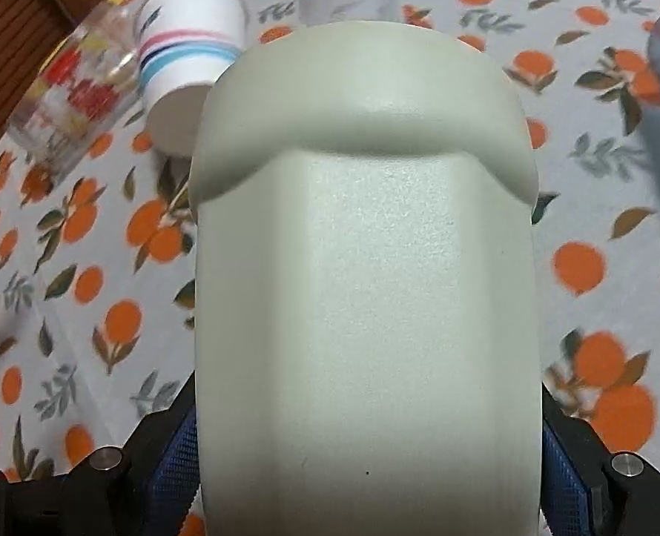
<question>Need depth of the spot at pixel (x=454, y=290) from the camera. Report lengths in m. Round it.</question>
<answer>I'd say 0.08 meters.</answer>
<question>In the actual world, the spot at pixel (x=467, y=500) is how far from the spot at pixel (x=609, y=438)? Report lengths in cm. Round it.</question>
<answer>It comes to 9 centimeters.</answer>
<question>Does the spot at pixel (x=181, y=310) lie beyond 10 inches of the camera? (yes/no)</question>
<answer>No</answer>
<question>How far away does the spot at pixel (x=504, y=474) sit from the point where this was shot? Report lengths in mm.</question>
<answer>Depth: 73 millimeters.</answer>
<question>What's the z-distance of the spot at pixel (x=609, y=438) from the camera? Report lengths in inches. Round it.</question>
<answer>Approximately 5 inches.</answer>
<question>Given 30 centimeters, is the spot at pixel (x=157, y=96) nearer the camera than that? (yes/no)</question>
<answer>Yes</answer>
